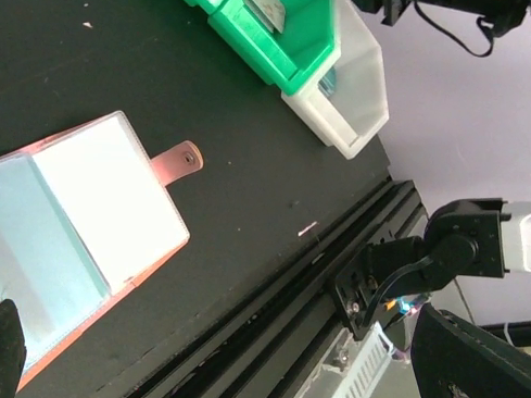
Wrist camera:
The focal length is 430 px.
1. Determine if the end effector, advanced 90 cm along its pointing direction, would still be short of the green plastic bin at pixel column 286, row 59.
No
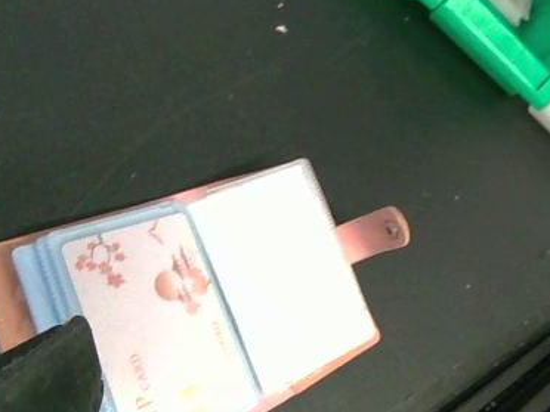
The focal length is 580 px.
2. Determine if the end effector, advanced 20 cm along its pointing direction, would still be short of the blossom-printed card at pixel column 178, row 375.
No
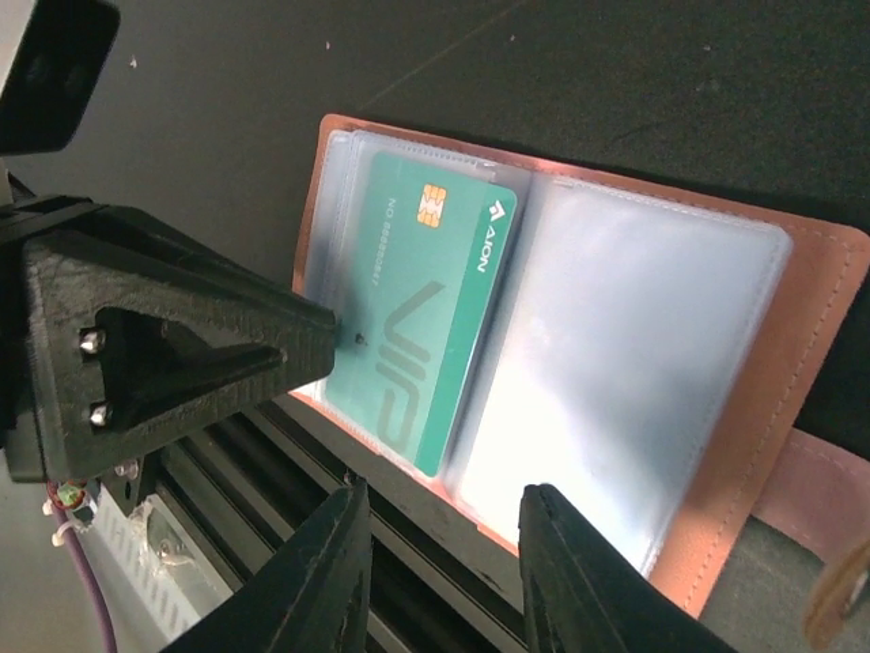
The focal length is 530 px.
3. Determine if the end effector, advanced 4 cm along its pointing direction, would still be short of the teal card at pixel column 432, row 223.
Yes
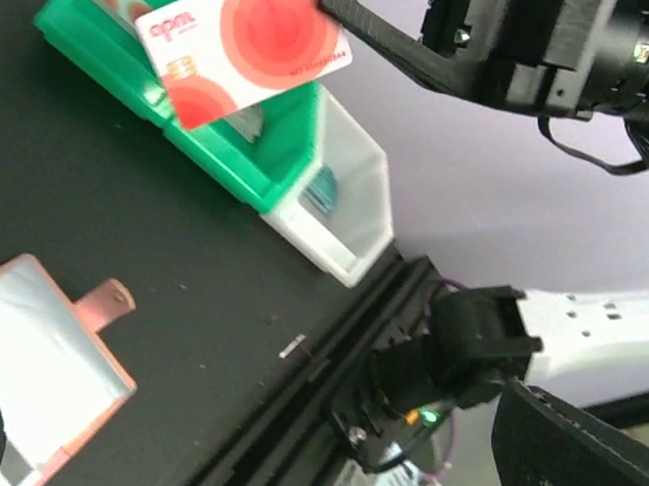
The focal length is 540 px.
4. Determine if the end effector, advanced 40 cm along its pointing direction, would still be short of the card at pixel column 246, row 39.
No
